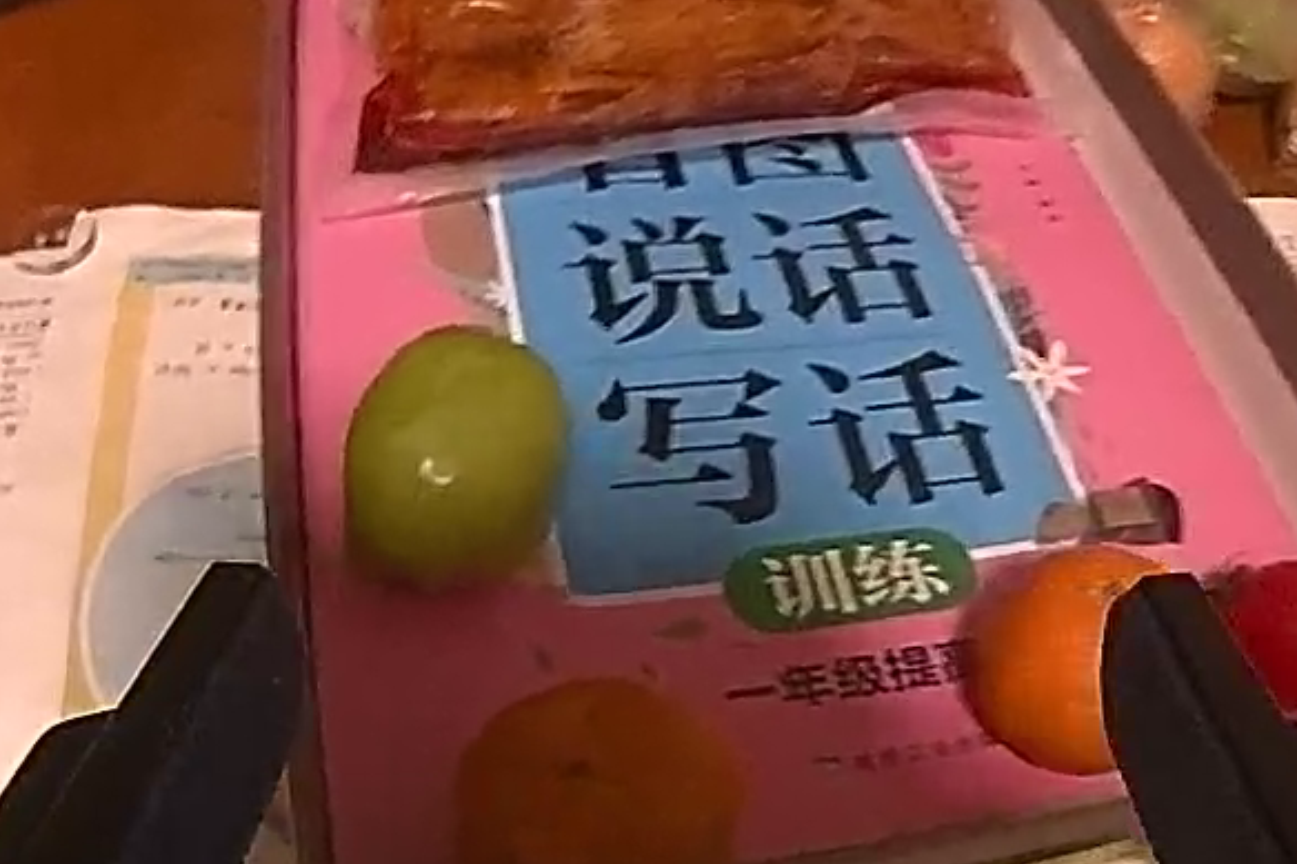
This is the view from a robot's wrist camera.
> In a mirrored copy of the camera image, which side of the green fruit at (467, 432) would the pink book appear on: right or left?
left
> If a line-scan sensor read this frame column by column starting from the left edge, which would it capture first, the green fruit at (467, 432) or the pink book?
the green fruit
